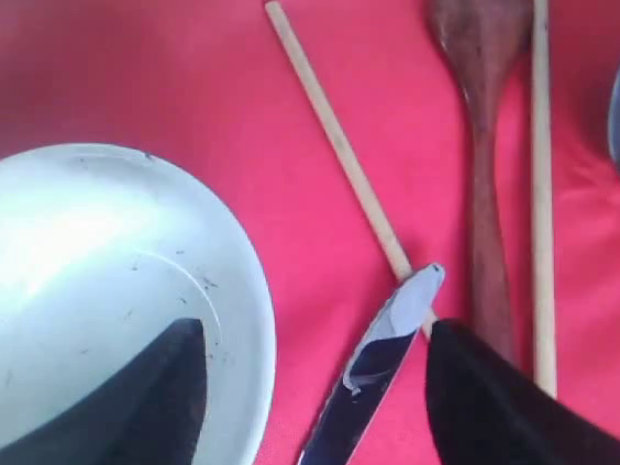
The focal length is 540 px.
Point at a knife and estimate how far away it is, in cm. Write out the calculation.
Location: (374, 365)
Endpoints: (345, 368), (386, 390)
Apparent span = √((386 − 345)² + (390 − 368)²) = 47 px
Physical span ≈ 1.5 cm
Depth = focal length × physical span / apparent span = 540 × 1.5 / 47 = 17.2 cm
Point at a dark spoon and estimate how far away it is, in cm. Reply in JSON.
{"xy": [478, 14], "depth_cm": 21.4}
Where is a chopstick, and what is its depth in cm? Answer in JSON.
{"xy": [358, 181], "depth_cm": 20.9}
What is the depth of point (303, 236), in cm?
20.6
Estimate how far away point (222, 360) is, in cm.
18.2
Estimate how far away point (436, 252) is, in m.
0.198
